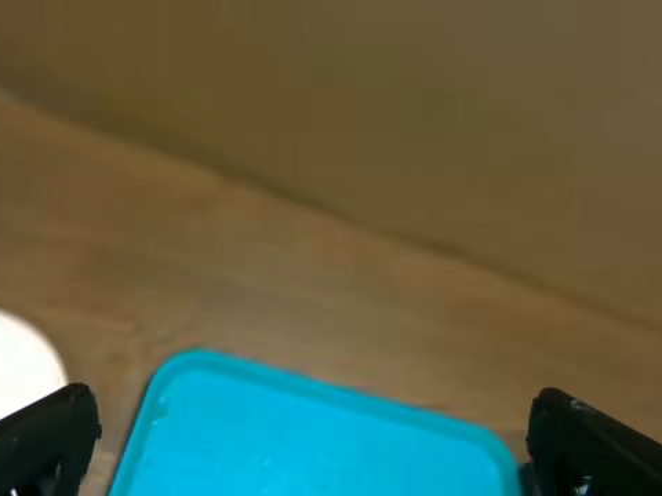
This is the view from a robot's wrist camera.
Q1. Which object lies further away from the lens, pixel (337,182) or pixel (661,309)? Use a full sentence.
A1. Depth comparison of pixel (337,182) and pixel (661,309): the farther is pixel (661,309).

Q2. depth of pixel (294,194) relative to pixel (330,124), how much more
Use a full sentence.
A2. Pixel (294,194) sits deeper in the scene than pixel (330,124), by 96 millimetres.

Q3. Is pixel (661,116) further back in the scene than pixel (188,405)? (Y/N)
A3. Y

Q4. What depth would a depth sensor at the camera report for pixel (13,35)? Tell me briefly.
A4. The photo places pixel (13,35) at a depth of 496 millimetres.

Q5. How far is pixel (337,182) away from pixel (294,194)? Tell me briefly.
A5. Between pixel (337,182) and pixel (294,194), the distance is 68 millimetres.

